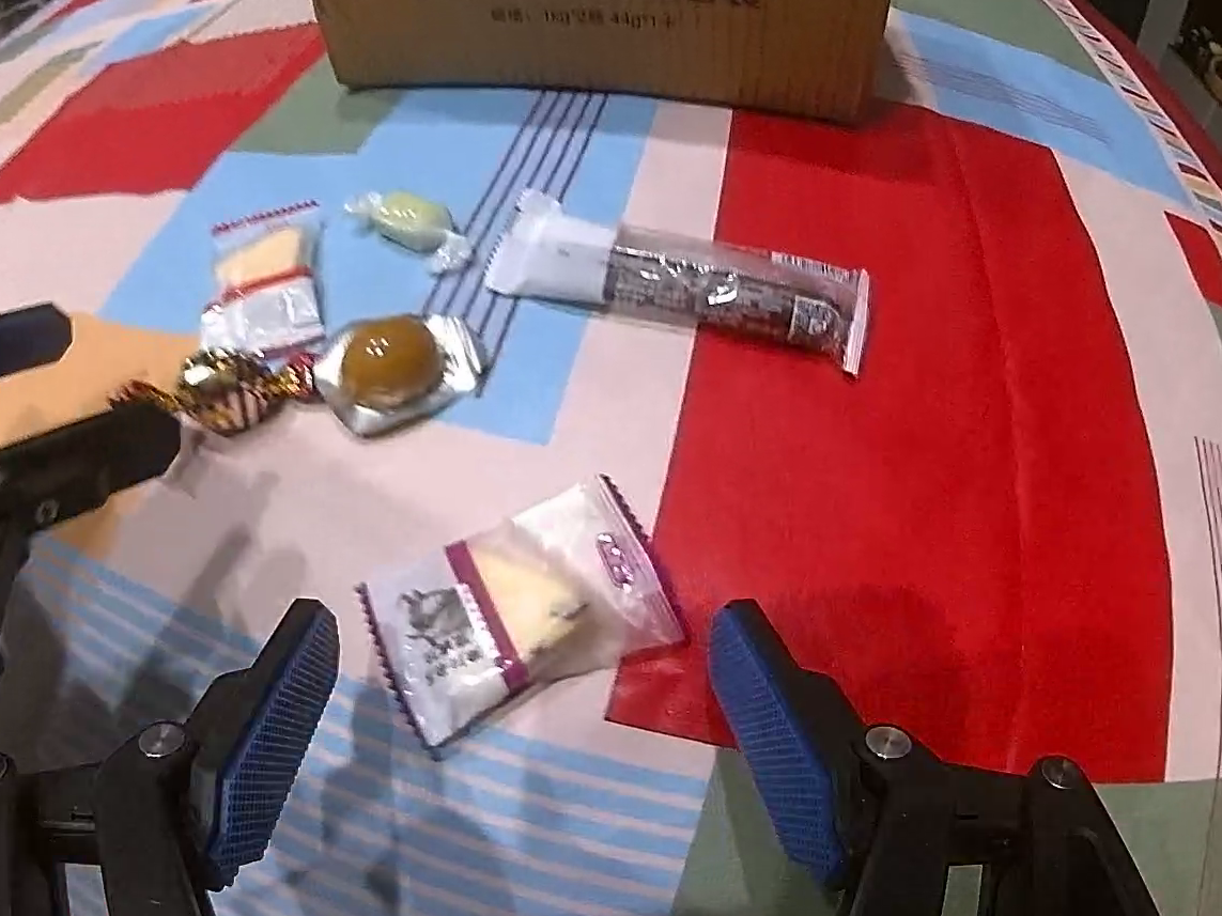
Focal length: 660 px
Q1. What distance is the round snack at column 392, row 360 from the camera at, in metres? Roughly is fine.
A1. 0.17 metres

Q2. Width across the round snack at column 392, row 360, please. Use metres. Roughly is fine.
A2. 0.03 metres

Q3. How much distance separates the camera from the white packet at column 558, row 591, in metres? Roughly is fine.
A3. 0.13 metres

